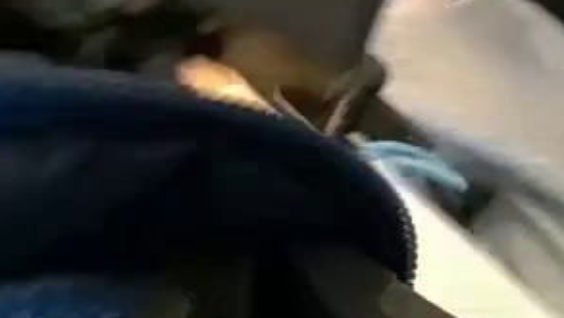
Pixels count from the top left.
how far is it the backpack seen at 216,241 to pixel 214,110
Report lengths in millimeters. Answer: 17
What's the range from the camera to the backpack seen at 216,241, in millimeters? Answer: 83
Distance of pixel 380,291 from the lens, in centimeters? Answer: 7.2
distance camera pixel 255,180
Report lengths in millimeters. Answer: 88
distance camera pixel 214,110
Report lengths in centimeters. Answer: 8.2
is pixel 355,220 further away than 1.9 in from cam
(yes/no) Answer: yes
